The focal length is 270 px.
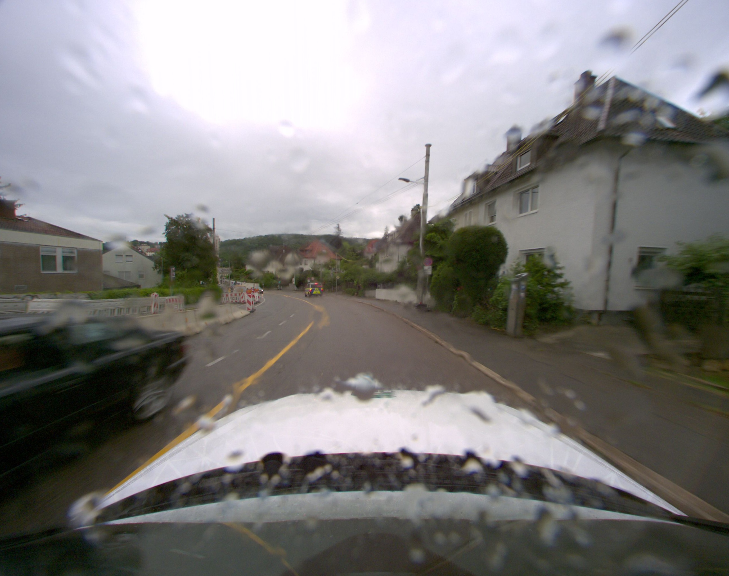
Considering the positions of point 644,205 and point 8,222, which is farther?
point 8,222

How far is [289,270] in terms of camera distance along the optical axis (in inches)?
3144

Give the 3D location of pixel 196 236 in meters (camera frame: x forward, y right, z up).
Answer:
(47.94, -30.39, 8.59)

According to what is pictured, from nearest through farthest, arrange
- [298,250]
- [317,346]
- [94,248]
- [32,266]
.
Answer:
[317,346]
[32,266]
[94,248]
[298,250]

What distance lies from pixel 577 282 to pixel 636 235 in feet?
7.75

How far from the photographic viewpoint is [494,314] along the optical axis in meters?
9.28

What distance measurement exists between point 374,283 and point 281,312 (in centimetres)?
1802

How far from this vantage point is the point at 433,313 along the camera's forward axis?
13.5 m

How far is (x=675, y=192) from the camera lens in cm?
932

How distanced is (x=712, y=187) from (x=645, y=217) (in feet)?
9.16

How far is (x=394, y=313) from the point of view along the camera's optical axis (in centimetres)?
1389

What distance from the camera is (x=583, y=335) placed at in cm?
714

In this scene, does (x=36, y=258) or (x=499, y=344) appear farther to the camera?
(x=36, y=258)

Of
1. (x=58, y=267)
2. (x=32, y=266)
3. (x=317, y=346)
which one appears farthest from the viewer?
(x=58, y=267)

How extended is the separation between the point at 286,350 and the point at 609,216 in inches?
430

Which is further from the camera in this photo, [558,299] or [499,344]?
[558,299]

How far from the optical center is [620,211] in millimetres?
9095

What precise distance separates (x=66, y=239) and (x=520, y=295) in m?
33.6

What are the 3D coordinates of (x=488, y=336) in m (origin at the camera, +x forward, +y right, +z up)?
(7.34, 3.18, -1.34)

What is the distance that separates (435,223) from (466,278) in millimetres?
6659

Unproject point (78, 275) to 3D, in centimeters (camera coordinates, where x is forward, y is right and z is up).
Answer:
(2416, -2579, 93)

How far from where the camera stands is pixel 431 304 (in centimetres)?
1595

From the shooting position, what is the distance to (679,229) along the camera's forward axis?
944cm
